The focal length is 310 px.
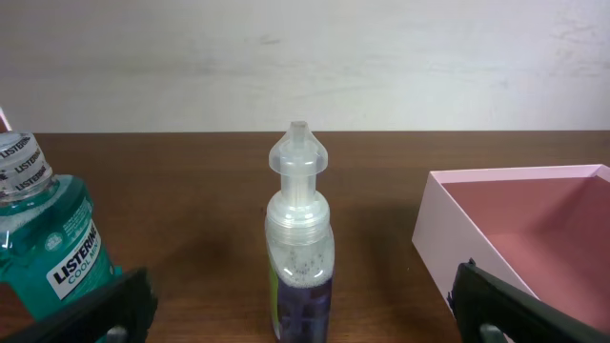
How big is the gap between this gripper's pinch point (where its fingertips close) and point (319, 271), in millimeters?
93

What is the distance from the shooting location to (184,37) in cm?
53.6

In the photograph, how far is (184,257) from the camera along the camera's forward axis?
331 mm

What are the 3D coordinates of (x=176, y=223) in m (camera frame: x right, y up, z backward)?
(-0.159, -0.063, -0.380)

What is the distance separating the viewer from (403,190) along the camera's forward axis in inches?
17.67

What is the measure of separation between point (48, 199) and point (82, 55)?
48.1cm

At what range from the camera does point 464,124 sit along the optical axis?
0.639 m

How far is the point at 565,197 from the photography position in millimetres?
336

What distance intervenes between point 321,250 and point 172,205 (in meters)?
0.294

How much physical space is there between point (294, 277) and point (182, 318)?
0.148 m

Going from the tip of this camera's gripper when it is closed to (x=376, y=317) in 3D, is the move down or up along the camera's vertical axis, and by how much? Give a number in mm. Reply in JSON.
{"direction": "down", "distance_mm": 95}

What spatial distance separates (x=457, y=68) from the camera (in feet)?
1.901

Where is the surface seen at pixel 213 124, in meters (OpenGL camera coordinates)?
(-0.184, 0.096, -0.620)

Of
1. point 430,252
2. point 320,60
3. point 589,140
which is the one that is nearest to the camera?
point 430,252

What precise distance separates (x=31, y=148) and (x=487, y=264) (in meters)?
0.302

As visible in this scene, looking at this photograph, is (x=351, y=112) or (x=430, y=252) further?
(x=351, y=112)

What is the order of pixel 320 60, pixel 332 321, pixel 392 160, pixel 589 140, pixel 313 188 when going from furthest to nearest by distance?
pixel 589 140, pixel 320 60, pixel 392 160, pixel 332 321, pixel 313 188

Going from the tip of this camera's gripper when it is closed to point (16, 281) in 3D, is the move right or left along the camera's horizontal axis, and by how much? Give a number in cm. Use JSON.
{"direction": "left", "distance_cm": 17.1}

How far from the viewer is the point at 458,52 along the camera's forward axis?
56.6 cm

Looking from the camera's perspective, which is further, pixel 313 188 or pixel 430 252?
pixel 430 252

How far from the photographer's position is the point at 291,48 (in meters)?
0.552

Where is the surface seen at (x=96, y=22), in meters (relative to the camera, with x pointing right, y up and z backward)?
(-0.353, 0.253, -0.516)

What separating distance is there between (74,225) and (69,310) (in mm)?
169

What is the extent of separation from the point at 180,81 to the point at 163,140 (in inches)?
4.57

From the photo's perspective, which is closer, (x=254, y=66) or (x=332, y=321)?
(x=332, y=321)

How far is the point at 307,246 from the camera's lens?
178 millimetres

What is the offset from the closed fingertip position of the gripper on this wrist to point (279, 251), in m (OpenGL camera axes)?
(-0.015, -0.013, -0.088)
